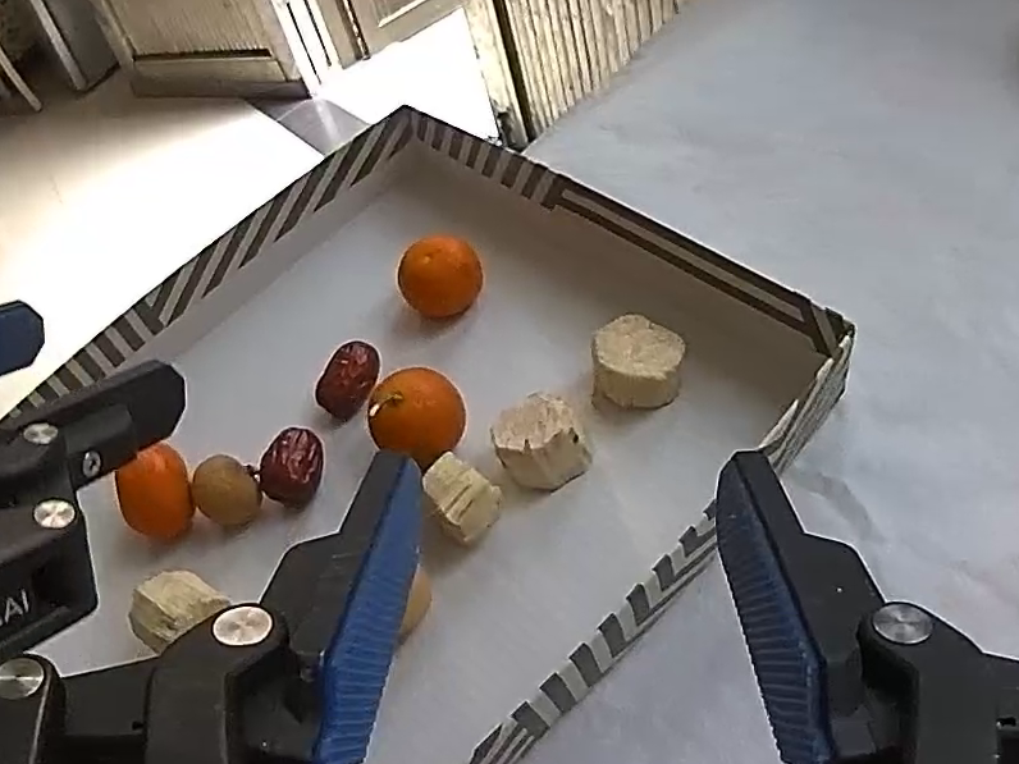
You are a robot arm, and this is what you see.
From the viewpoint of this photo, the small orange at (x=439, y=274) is 28.9 cm away.
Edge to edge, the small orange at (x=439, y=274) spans 3.2 cm.
